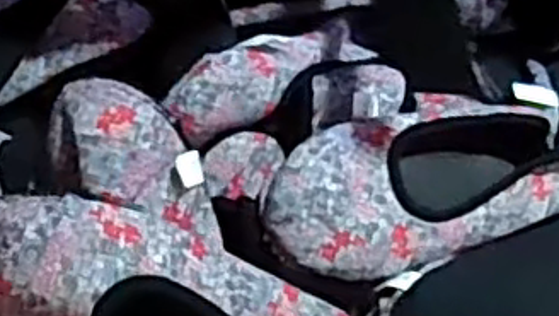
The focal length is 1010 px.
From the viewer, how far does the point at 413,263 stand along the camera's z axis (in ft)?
2.210

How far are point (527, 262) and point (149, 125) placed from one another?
0.277 metres

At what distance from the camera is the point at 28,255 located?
1.821 feet

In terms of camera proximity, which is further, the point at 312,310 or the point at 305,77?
the point at 305,77

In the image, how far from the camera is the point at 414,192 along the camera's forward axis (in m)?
0.659

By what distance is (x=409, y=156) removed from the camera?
672 millimetres

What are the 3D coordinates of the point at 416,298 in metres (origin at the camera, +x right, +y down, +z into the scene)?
(0.088, 0.090, 0.645)

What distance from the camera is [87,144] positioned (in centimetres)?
61.3

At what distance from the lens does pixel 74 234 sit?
563 millimetres

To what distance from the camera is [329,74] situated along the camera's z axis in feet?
2.418

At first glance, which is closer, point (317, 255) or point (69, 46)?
point (317, 255)

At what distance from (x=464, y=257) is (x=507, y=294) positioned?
1.47 inches

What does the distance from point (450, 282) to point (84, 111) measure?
26.0 cm

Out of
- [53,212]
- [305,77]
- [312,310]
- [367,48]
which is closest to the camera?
[53,212]

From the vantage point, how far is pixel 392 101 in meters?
0.723

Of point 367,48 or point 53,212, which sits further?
point 367,48

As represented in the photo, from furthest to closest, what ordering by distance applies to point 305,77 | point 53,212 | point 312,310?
point 305,77, point 312,310, point 53,212

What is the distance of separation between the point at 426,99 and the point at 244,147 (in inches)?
6.61

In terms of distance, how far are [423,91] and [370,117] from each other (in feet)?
0.372

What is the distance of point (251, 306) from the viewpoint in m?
0.607

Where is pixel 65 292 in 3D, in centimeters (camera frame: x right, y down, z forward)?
(-11.7, 7.3, 55.5)

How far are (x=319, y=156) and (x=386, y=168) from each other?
44mm

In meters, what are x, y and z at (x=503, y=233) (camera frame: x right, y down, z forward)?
(0.156, 0.052, 0.697)
